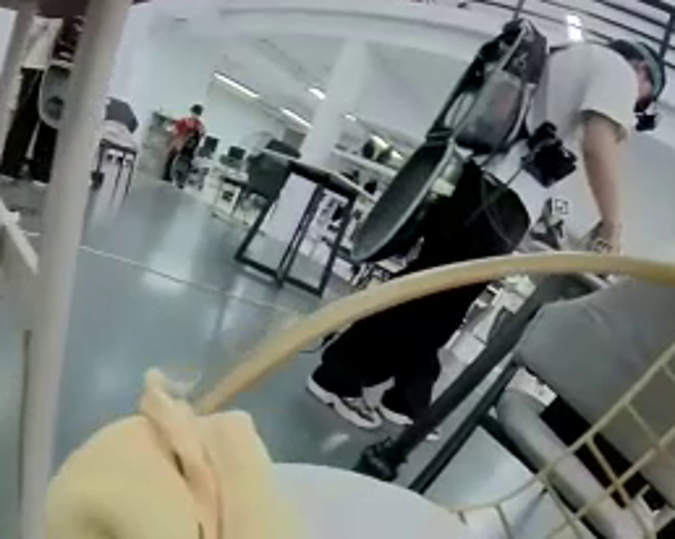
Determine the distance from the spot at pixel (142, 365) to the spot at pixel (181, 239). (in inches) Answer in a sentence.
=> From the spot at pixel (142, 365) to the spot at pixel (181, 239) it is 70.4 in.
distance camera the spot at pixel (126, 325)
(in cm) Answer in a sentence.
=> The distance between the lens and the spot at pixel (126, 325) is 113.9 cm.
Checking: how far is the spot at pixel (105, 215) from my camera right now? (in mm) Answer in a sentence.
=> The distance between the lens and the spot at pixel (105, 215) is 2334 mm.
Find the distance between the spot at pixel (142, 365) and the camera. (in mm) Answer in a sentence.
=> The estimated depth of the spot at pixel (142, 365) from the camera is 978 mm.
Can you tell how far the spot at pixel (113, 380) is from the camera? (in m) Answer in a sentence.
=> The camera is separated from the spot at pixel (113, 380) by 0.840 m.
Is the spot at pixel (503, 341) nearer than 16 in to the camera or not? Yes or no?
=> no
